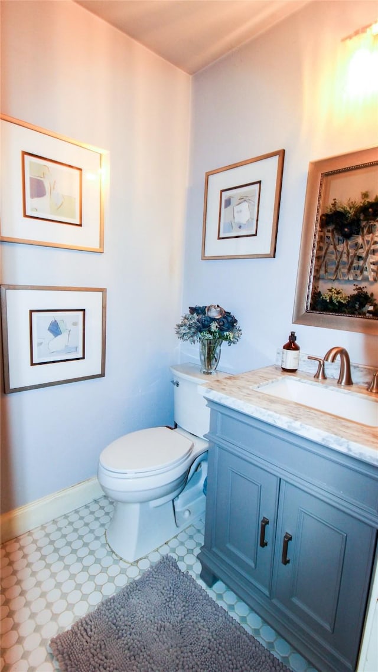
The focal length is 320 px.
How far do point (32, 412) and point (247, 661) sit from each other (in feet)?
4.13

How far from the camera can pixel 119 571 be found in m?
1.37

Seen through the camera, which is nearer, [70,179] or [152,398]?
[70,179]

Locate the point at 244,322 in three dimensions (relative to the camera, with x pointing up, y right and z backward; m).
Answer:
(0.07, 0.29, -1.66)

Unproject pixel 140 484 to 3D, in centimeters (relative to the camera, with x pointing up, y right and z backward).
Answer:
(-62, -20, -134)

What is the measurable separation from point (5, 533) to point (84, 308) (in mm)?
1114

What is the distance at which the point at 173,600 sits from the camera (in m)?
1.24

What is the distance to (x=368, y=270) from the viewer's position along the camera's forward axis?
3.98 ft

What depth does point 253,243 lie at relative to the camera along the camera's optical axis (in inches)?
61.9

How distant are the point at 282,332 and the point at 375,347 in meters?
0.40

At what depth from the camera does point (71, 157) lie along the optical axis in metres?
1.44

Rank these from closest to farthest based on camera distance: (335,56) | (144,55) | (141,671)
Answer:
(141,671)
(335,56)
(144,55)

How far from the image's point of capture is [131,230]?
1.71 metres

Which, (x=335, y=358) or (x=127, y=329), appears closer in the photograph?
(x=335, y=358)

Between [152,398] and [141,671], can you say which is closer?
[141,671]

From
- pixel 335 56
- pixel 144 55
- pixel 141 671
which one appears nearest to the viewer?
pixel 141 671

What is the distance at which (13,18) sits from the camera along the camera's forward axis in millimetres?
1231

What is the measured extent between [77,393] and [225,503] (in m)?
0.91

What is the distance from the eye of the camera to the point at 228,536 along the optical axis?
1207mm

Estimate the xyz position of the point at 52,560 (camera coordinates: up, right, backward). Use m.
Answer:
(-0.99, -0.60, -1.41)

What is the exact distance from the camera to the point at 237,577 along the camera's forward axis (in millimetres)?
1180

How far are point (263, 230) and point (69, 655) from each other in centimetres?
179

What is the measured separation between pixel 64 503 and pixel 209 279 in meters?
1.43
